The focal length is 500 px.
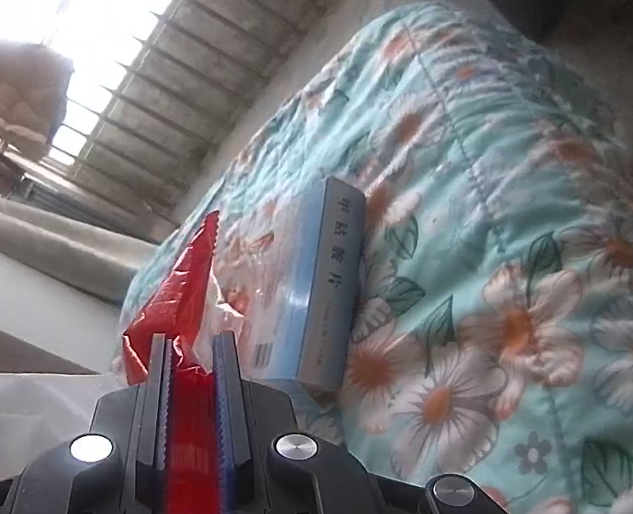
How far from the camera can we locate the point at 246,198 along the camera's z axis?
47.7 centimetres

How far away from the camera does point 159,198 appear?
2.619 meters

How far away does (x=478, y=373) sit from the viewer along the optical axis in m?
0.208

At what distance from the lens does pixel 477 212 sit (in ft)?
0.803

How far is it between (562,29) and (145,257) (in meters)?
1.506

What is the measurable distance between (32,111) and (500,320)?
194.9cm

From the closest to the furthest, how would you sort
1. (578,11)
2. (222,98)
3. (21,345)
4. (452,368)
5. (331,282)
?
(452,368), (331,282), (578,11), (21,345), (222,98)

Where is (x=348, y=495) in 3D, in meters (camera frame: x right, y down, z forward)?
(0.006, 0.035, 0.069)

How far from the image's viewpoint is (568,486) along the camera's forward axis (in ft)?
0.507

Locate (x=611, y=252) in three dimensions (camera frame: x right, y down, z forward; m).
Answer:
(0.135, 0.000, 0.199)

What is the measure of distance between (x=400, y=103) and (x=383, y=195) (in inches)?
2.83

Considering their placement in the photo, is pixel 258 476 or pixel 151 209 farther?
pixel 151 209

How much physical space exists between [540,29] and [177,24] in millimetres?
1687

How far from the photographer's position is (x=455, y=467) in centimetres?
19.4

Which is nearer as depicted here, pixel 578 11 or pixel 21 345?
pixel 578 11

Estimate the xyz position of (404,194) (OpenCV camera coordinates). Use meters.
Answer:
(0.053, -0.036, 0.295)

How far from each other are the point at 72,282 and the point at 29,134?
0.658 meters

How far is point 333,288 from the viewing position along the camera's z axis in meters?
0.293

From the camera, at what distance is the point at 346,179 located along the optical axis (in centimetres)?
34.9

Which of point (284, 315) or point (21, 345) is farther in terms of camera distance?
point (21, 345)

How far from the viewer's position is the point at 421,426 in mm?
219

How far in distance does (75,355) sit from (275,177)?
1.139 meters

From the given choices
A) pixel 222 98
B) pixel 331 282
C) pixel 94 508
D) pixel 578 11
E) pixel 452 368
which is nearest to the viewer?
pixel 94 508
